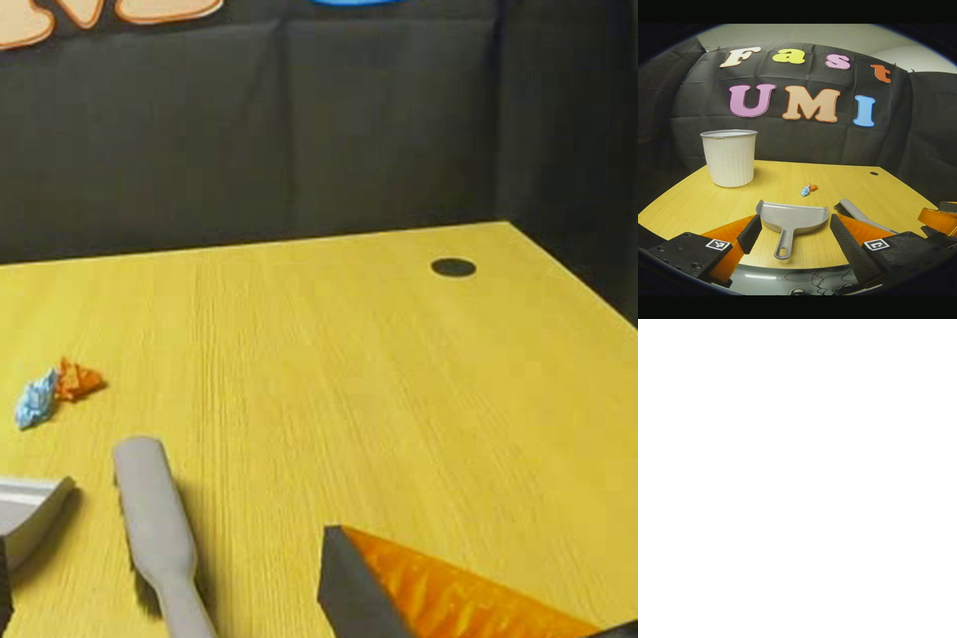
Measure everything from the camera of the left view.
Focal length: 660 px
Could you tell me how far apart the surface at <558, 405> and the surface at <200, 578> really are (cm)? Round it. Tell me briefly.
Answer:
Around 28cm, point to point.
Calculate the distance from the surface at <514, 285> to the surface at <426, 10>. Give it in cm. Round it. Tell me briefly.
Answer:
Roughly 36cm in a straight line.
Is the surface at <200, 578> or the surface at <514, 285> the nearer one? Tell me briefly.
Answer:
Looks like the surface at <200, 578>.
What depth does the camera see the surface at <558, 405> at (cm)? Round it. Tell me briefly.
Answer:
Around 45cm.
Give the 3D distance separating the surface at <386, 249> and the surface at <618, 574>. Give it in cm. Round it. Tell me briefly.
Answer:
Roughly 51cm in a straight line.
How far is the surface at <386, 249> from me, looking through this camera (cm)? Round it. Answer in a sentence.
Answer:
The surface at <386, 249> sits about 73cm away.
